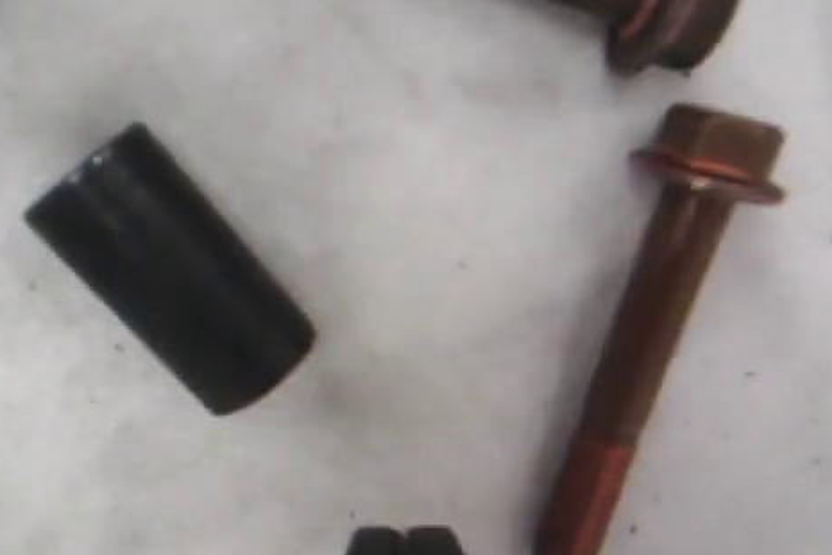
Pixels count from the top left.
is the loose sleeve thinner than 0.04 meters across
Return a boolean.
Answer:
True
longest dimension the loose sleeve
Answer:
About 0.036 meters
Camera distance of the loose sleeve?
Answer:
About 0.109 meters
